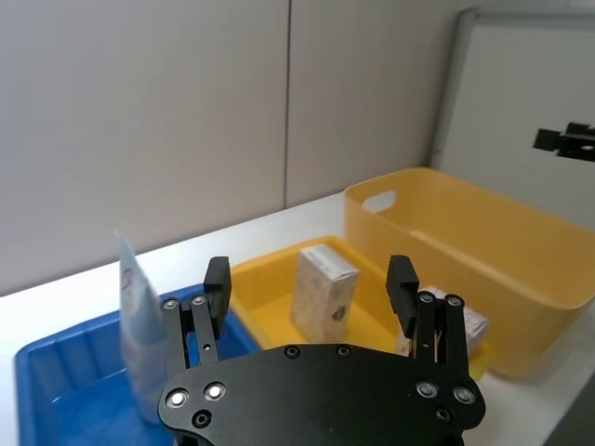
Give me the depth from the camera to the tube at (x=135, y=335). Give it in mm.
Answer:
Approx. 272 mm
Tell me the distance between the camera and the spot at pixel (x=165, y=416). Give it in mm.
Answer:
Approx. 102 mm
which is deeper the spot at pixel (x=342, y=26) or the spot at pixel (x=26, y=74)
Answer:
The spot at pixel (x=342, y=26)
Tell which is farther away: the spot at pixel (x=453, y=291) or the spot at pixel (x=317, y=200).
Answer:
The spot at pixel (x=317, y=200)
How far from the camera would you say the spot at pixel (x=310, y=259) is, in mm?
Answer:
Approx. 393 mm
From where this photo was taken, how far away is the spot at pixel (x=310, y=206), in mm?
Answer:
Approx. 747 mm
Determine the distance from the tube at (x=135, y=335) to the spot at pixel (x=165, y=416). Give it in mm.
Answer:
Approx. 192 mm
